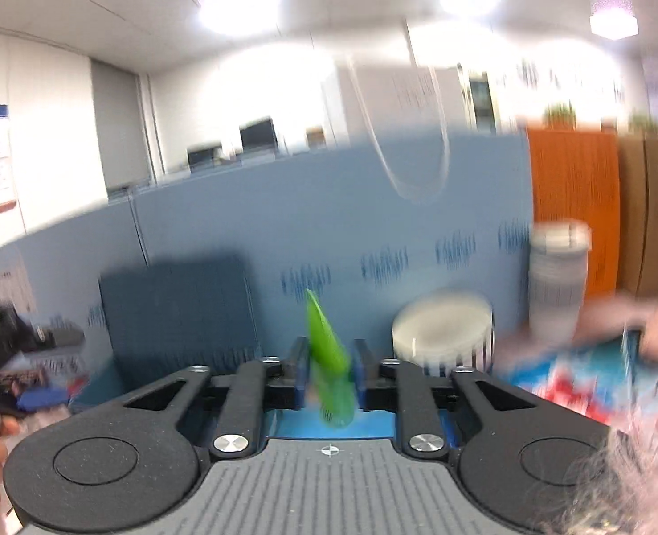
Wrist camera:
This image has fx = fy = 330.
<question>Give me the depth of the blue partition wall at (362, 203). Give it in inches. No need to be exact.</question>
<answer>13 in</answer>
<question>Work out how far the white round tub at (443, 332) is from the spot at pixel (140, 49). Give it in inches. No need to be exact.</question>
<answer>147 in</answer>
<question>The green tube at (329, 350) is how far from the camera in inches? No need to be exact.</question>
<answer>4 in</answer>
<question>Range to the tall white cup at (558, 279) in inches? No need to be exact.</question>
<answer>12 in</answer>
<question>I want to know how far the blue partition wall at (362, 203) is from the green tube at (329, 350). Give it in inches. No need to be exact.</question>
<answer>9 in</answer>
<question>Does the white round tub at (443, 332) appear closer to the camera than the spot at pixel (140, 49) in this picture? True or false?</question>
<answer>True</answer>
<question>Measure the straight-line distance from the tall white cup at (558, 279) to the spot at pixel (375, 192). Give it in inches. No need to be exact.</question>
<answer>9 in</answer>
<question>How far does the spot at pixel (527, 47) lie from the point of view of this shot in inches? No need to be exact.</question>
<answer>121 in</answer>
